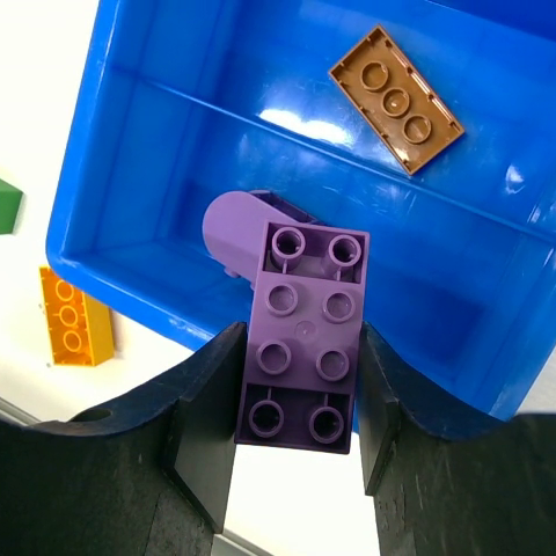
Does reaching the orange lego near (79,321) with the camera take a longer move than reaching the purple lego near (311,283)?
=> yes
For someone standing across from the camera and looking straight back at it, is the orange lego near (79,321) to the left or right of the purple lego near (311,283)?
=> right
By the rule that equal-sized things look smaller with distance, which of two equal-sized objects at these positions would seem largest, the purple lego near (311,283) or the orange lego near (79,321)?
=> the purple lego
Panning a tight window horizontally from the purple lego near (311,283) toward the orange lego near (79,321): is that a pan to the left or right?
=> left
